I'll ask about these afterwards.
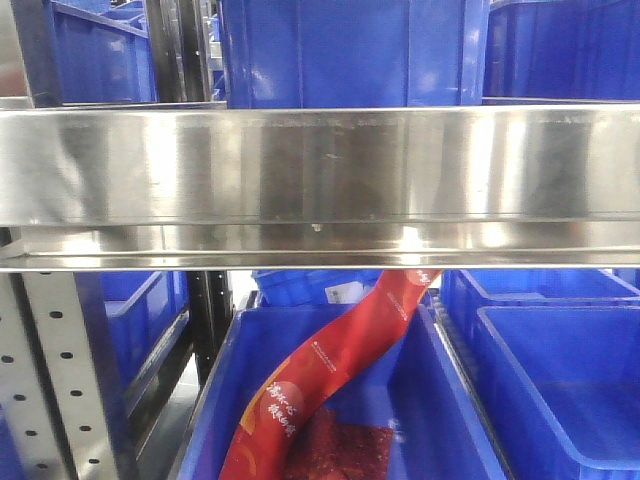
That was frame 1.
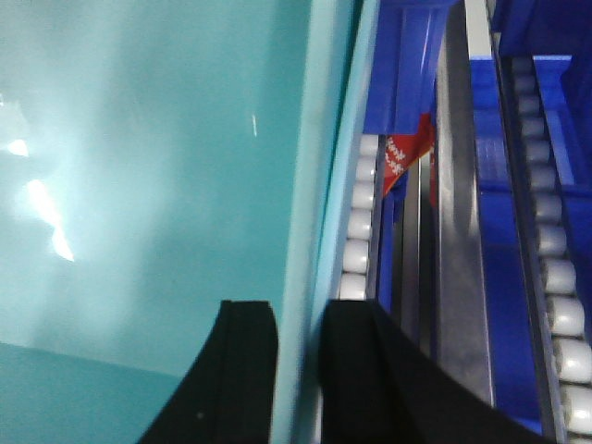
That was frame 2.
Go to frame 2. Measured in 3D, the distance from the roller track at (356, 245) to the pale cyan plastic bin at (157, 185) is 10 inches.
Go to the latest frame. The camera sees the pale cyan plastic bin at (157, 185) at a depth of 9 inches.
